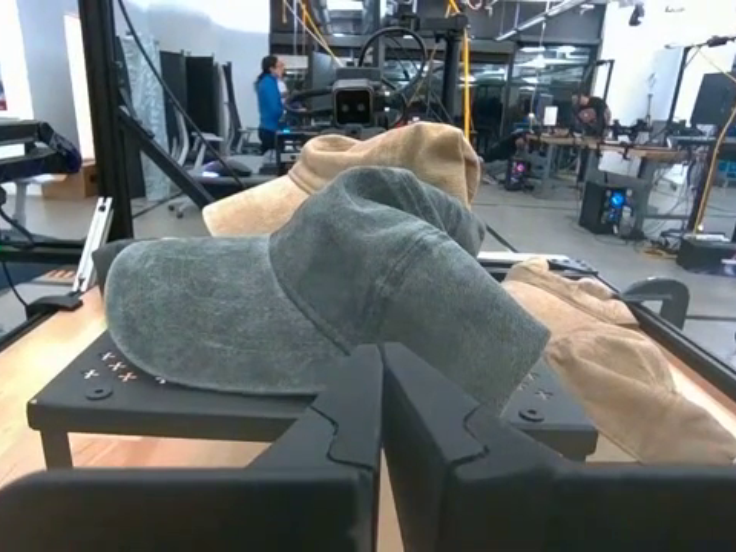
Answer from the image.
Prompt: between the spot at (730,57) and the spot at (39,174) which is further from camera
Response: It's the spot at (730,57).

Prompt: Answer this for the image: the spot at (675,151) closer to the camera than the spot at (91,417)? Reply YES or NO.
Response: NO.

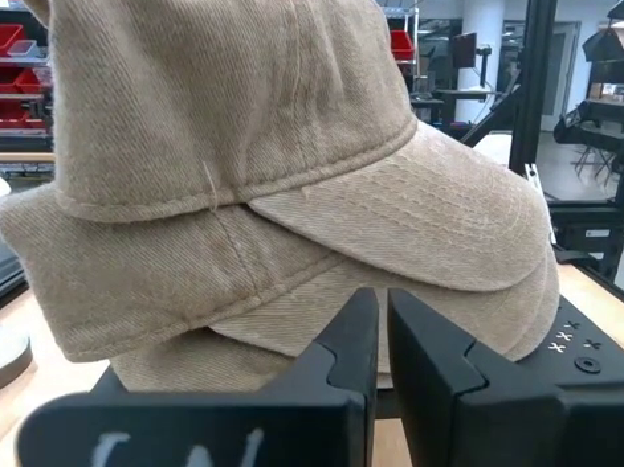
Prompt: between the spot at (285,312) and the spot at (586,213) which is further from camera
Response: It's the spot at (586,213).

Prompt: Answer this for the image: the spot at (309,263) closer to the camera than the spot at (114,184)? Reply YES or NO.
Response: NO.

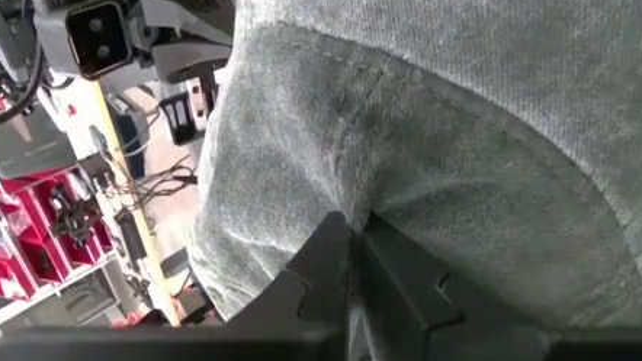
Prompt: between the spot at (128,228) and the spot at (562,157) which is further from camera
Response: It's the spot at (128,228).

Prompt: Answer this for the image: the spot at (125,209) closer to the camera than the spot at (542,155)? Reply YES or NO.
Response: NO.

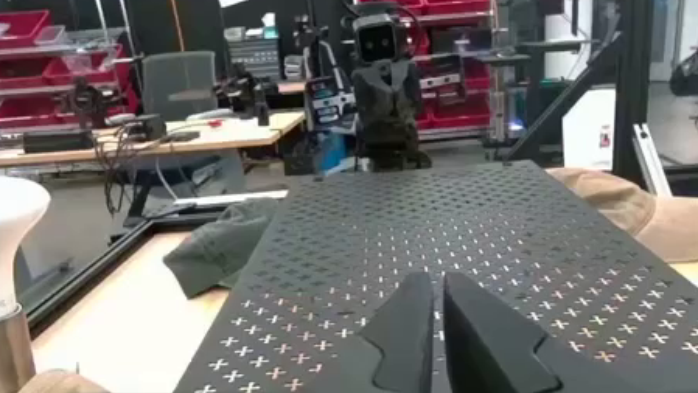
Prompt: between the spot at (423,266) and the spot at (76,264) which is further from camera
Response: It's the spot at (76,264).

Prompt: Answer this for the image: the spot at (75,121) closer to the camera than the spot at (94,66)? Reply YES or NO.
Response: YES.

